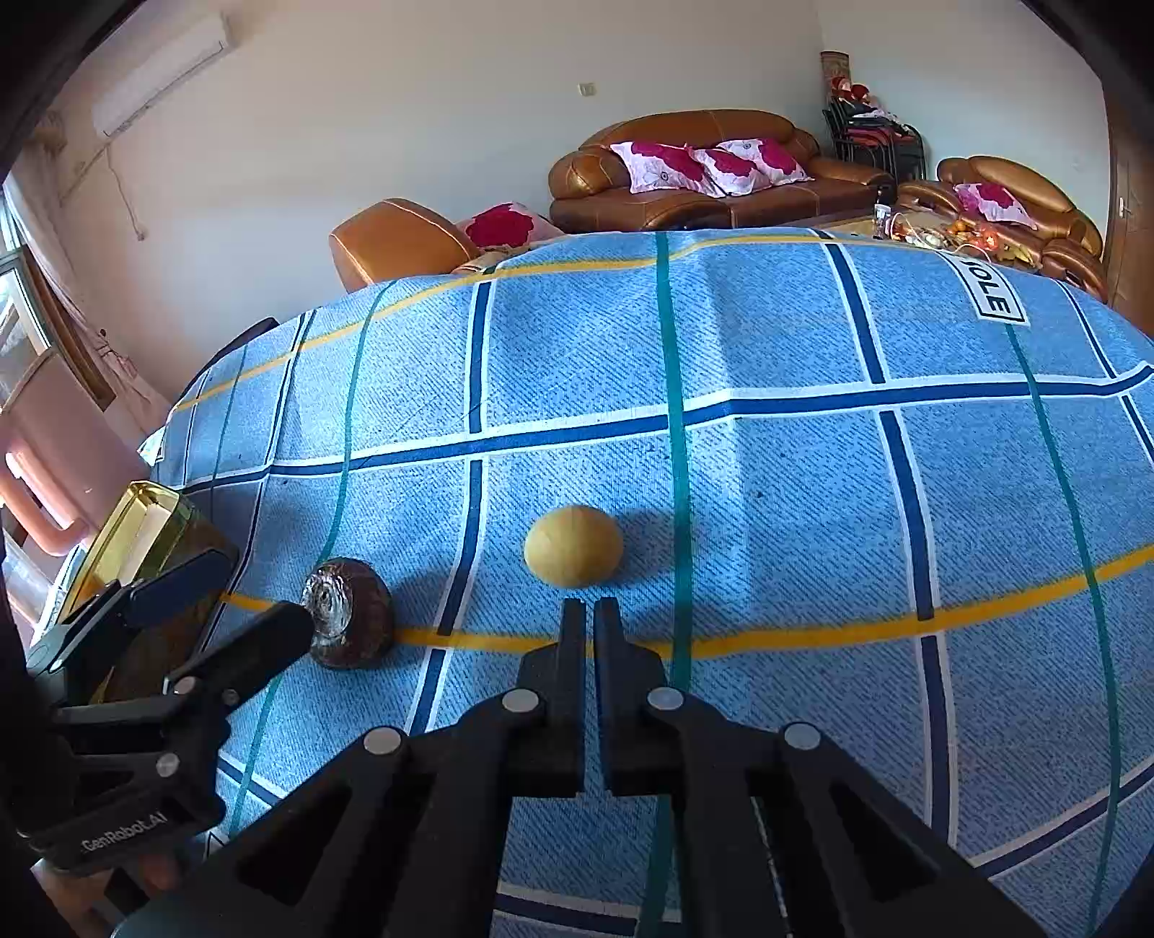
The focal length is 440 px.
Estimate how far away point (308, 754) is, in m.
0.12
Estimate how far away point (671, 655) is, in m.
0.12
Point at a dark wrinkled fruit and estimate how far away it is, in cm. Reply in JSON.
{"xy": [346, 597], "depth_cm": 12.8}
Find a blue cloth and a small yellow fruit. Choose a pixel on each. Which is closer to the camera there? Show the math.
Blue cloth: pixel (891, 591), depth ≈ 10.3 cm
Small yellow fruit: pixel (575, 545), depth ≈ 12.5 cm
Depths: 10.3 < 12.5
Closer: blue cloth
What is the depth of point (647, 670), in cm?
8.8
